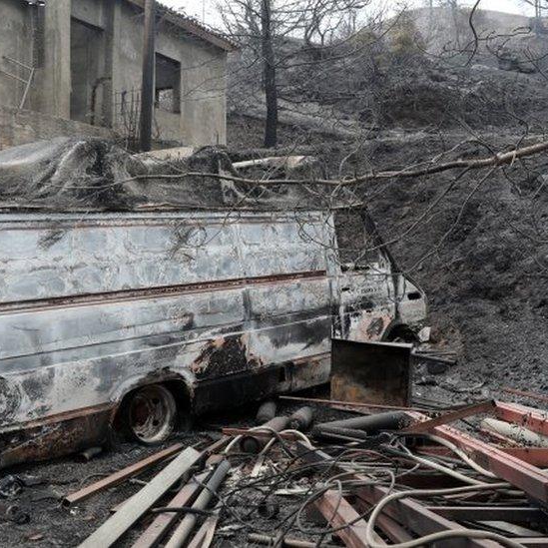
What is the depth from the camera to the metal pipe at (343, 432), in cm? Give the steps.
Edges: (313, 428), (367, 436)
True size across the line of sight ≈ 40.1 cm
Size in the image = sqrt((367 - 313)^2 + (436 - 428)^2) = 55 px
Focal length ≈ 700 px
Depth = focal length * true size / size in the image = 700 * 40.1 / 55 = 510.4 cm
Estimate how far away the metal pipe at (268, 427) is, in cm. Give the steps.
Edges: (243, 452), (285, 415)
True size across the line of sight ≈ 43.5 cm
Size in the image = sqrt((285 - 243)^2 + (452 - 415)^2) = 56 px
Depth = focal length * true size / size in the image = 700 * 43.5 / 56 = 543.8 cm
